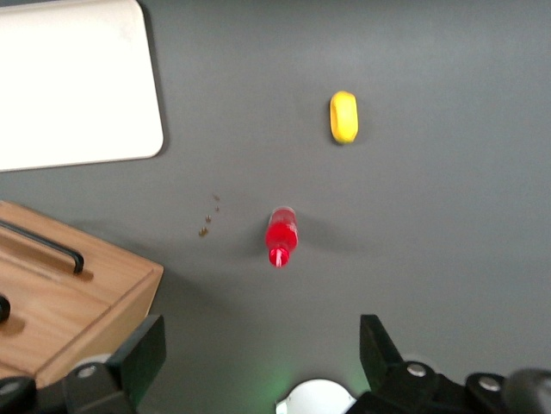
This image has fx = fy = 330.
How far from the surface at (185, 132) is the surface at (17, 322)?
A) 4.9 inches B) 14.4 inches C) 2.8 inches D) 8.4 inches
B) 14.4 inches
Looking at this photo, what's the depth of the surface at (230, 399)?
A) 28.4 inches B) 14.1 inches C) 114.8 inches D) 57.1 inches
A) 28.4 inches
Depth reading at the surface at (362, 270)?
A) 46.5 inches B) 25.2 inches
B) 25.2 inches
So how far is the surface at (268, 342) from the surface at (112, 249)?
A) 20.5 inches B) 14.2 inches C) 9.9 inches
B) 14.2 inches
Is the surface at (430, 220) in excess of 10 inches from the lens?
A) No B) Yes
B) Yes
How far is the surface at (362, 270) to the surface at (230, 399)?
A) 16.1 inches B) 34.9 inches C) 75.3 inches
A) 16.1 inches
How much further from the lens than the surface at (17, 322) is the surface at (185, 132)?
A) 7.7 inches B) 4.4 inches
A) 7.7 inches
